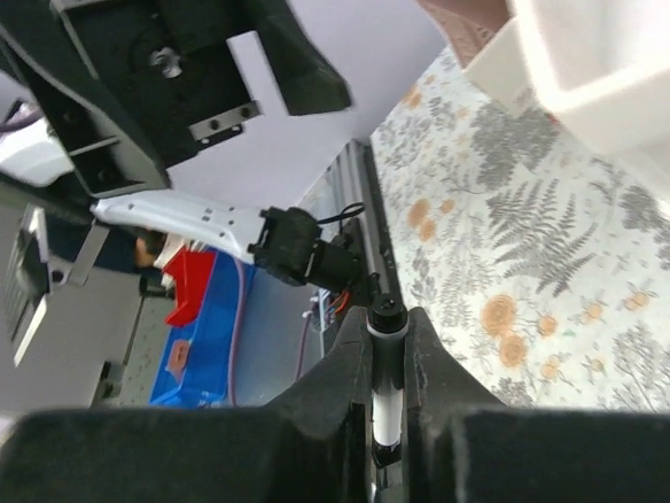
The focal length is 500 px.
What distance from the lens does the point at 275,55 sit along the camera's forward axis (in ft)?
0.90

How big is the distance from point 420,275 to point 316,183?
0.45 meters

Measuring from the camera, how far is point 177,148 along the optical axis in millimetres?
284

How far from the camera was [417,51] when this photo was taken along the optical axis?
794mm

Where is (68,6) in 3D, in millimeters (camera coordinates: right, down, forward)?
(-127, -118, 254)

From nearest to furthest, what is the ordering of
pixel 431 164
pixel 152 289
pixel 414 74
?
pixel 431 164 → pixel 414 74 → pixel 152 289

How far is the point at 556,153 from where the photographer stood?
0.46 metres

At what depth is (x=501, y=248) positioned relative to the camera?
0.48 meters

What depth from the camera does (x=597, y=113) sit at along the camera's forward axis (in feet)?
0.52

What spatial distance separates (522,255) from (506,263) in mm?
19

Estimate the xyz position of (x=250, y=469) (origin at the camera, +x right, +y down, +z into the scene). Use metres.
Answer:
(-0.005, 0.013, 0.031)

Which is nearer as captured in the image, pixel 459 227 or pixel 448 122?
pixel 459 227

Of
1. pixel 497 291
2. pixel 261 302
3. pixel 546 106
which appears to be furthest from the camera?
pixel 261 302

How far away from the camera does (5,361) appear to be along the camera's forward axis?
217.5 centimetres

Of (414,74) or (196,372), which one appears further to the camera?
(196,372)

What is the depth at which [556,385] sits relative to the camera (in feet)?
1.21

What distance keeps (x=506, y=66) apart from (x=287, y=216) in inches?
12.23

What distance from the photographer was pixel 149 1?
277 millimetres

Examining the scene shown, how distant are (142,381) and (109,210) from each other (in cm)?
167.4

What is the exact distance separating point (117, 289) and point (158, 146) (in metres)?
2.48

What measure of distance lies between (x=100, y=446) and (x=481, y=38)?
59.0 cm

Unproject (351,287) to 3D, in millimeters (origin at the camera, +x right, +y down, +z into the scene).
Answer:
(25, 50, 683)

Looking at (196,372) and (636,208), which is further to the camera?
(196,372)
